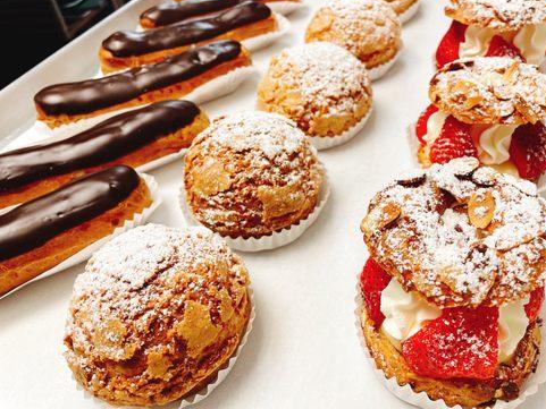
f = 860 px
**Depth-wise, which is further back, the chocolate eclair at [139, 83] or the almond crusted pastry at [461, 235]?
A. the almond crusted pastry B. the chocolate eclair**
B

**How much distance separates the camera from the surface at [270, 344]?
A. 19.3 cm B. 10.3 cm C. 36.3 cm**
C

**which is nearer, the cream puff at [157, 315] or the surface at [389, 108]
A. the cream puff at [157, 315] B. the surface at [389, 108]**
A

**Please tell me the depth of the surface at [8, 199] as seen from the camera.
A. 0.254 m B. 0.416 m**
B

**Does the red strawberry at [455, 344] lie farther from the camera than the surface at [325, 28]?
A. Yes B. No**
B

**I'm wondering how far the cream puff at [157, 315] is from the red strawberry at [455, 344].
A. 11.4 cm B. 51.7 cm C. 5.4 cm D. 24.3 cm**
A

